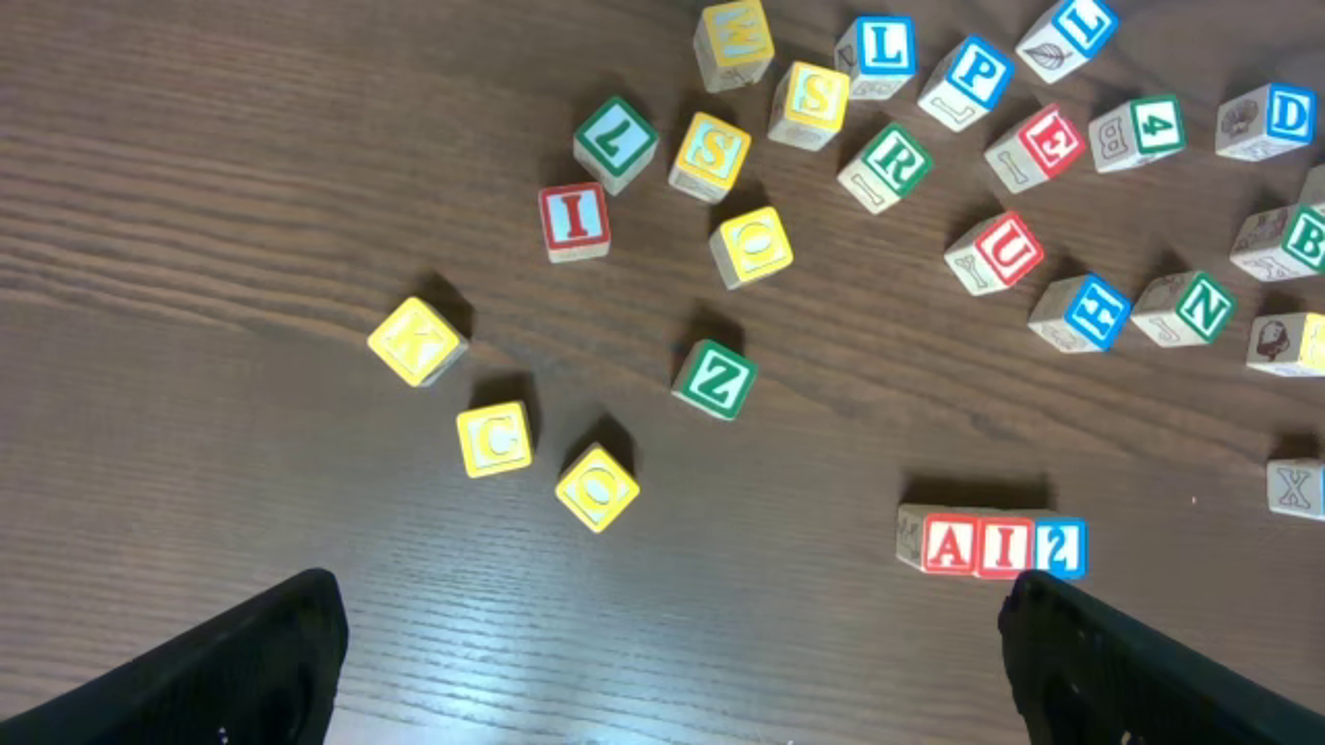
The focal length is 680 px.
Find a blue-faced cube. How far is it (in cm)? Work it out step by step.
Position in the image: (1083, 309)
Endpoints: (1045, 291), (1114, 337)
Size in pixels = √((1114 − 1045)² + (337 − 291)²) = 83 px
Actual size ≈ 4.2 cm
Depth = focal length × actual size / size in pixels = 680 × 4.2 / 83 = 34.4 cm
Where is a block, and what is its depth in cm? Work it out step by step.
Position in the image: (417, 342)
Endpoints: (389, 316), (443, 370)
Size in pixels = √((443 − 389)² + (370 − 316)²) = 76 px
Actual size ≈ 3.4 cm
Depth = focal length × actual size / size in pixels = 680 × 3.4 / 76 = 30.4 cm
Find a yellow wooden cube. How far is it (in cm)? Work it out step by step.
Position in the image: (595, 489)
Endpoints: (573, 465), (620, 512)
Size in pixels = √((620 − 573)² + (512 − 465)²) = 66 px
Actual size ≈ 3.1 cm
Depth = focal length × actual size / size in pixels = 680 × 3.1 / 66 = 31.9 cm
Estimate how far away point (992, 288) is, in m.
0.353
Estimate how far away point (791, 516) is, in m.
0.357
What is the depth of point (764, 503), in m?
0.355
